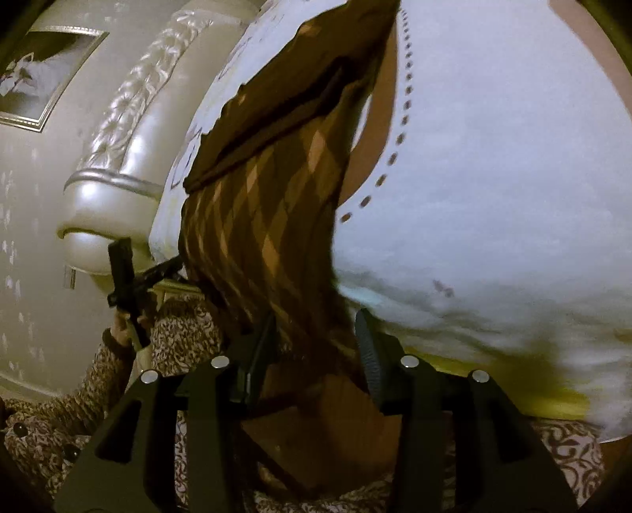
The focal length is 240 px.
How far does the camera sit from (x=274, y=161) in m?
0.18

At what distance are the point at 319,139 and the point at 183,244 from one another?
0.31 metres

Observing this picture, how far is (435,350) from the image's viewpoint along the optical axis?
4.03 inches

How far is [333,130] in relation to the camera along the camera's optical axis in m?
0.13

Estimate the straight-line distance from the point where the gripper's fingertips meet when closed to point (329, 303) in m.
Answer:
0.02

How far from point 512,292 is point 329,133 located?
0.13 metres

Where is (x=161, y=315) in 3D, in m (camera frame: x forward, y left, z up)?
(0.360, 0.274, -0.110)

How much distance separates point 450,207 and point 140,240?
1145 millimetres

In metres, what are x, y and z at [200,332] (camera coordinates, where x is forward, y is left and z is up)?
(0.339, 0.181, -0.124)

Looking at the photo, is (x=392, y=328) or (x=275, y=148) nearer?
(x=392, y=328)

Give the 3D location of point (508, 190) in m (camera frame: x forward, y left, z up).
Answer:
(0.067, -0.072, 0.023)

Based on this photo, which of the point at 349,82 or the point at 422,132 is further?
the point at 349,82

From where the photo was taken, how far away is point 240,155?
0.23 m

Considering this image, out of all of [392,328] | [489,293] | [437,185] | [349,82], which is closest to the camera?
[489,293]

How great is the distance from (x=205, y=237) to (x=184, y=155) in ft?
2.19

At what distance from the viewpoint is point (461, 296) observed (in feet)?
0.25

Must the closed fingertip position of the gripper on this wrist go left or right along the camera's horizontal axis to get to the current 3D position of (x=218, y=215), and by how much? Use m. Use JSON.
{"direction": "left", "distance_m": 0.105}

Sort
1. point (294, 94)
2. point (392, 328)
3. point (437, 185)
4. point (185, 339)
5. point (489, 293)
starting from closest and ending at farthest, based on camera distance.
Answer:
point (489, 293)
point (437, 185)
point (392, 328)
point (294, 94)
point (185, 339)

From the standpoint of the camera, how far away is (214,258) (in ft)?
0.81

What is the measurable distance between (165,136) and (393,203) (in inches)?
46.62

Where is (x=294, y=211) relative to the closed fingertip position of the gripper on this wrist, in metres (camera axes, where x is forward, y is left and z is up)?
(0.020, 0.014, 0.063)

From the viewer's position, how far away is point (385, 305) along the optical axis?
111 millimetres

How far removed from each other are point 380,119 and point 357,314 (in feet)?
0.36

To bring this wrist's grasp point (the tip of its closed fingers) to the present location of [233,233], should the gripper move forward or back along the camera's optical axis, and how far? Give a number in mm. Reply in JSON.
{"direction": "forward", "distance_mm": 81}

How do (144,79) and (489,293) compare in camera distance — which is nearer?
(489,293)

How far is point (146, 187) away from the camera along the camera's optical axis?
2.776 ft

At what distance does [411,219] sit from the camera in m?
0.10
